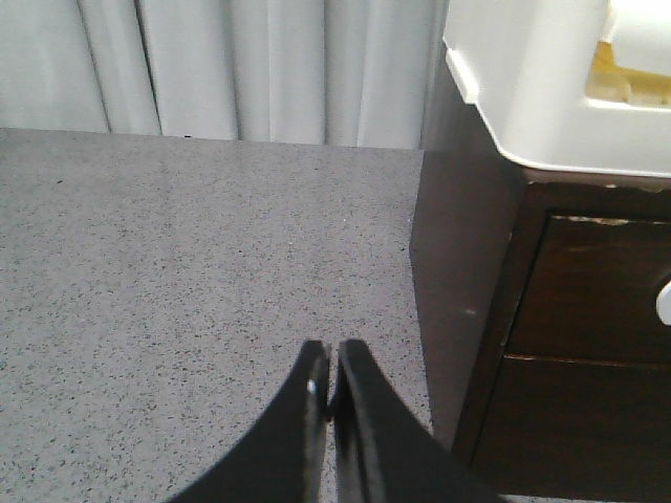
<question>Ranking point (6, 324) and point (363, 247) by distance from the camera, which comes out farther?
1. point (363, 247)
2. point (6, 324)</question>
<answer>1</answer>
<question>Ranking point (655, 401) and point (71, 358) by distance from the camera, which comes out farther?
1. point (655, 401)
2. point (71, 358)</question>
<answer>2</answer>
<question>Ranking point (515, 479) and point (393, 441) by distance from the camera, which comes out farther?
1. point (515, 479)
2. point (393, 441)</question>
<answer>1</answer>
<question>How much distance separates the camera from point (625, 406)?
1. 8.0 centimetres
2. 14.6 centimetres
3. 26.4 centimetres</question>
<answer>3</answer>
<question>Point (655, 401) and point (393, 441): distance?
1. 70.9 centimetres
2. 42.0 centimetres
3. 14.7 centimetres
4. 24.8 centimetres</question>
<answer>4</answer>
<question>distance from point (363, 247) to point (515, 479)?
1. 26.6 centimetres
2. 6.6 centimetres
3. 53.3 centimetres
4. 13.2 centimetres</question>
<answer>1</answer>
